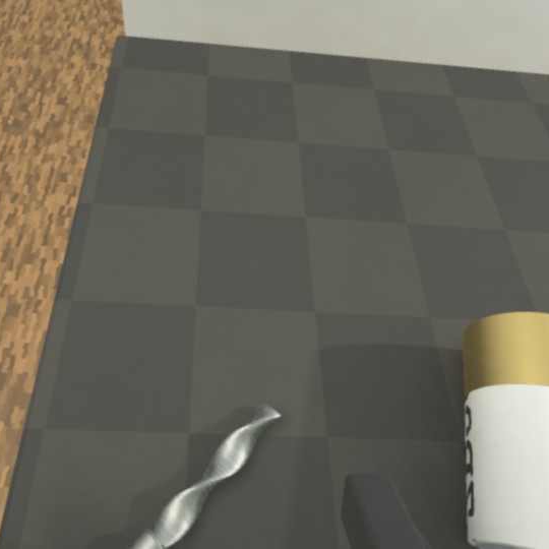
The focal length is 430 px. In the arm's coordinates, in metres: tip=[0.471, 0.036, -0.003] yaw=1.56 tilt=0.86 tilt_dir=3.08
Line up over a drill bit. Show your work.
Drill bit: at (195, 496)
Spot straight below the gripper: (160, 505)
Gap right in the image ~ 0.009 m
Gap up in the image ~ 0.002 m
Image right, in the arm's axes = (cos(yaw), sin(yaw)) = (cos(1.56), sin(1.56)) = (0.011, 1.000)
Image up, in the arm's axes = (-sin(yaw), cos(yaw)) = (-1.000, 0.011)
Move = gap right * image right + gap up * image up = 0.009 * (0.011, 1.000) + 0.002 * (-1.000, 0.011) = (-0.002, 0.009) m
New position = tip + move = (0.471, 0.036) + (-0.002, 0.009) = (0.469, 0.045) m
Length of the move = sqrt((-0.002)**2 + 0.009**2) = 0.009 m
Lined up before the move (within 0.02 m)? 0.009 < 0.02, so yes
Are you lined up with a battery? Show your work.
Battery: at (528, 432)
Spot straight below the gripper: (160, 505)
Gap right in the image ~ 0.092 m
Gap up in the image ~ 0.015 m
Image right, in the arm's axes = (cos(yaw), sin(yaw)) = (cos(1.56), sin(1.56)) = (0.011, 1.000)
Image up, in the arm's axes = (-sin(yaw), cos(yaw)) = (-1.000, 0.011)
Move = gap right * image right + gap up * image up = 0.092 * (0.011, 1.000) + 0.015 * (-1.000, 0.011) = (-0.014, 0.092) m
New position = tip + move = (0.471, 0.036) + (-0.014, 0.092) = (0.457, 0.128) m
Length of the move = sqrt((-0.014)**2 + 0.092**2) = 0.093 m
Lined up (within 0.02 m)? 0.093 >= 0.02, so no
